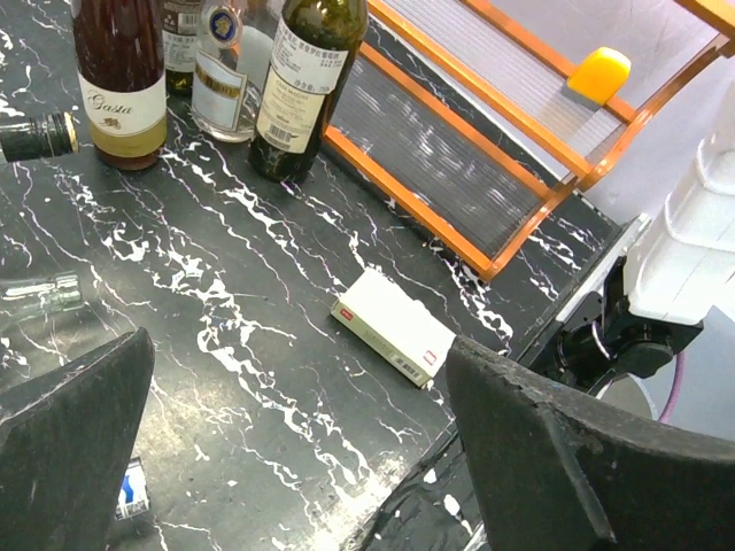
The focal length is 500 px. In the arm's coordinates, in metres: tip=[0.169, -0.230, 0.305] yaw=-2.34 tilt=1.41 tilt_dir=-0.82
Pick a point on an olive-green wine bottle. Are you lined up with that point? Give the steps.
Olive-green wine bottle: at (320, 31)
Where the gripper would land if lowered vertically: (201, 482)
Error right in the picture: about 0.046 m
Error up in the picture: about 0.322 m
Picture right, in the arm's axes = (cos(yaw), sin(yaw)) = (cos(-2.34), sin(-2.34)) = (-0.696, -0.718)
Picture up, in the arm's axes = (-sin(yaw), cos(yaw)) = (0.718, -0.696)
Move = error right * picture right + error up * picture up = 0.046 * (-0.696, -0.718) + 0.322 * (0.718, -0.696) = (0.199, -0.257) m
Target = tip + move = (0.169, -0.230) + (0.199, -0.257) = (0.368, -0.487) m
Distance to move = sqrt(0.199^2 + (-0.257)^2) = 0.325 m
Lined up (within 0.02 m)? 0.325 >= 0.02, so no
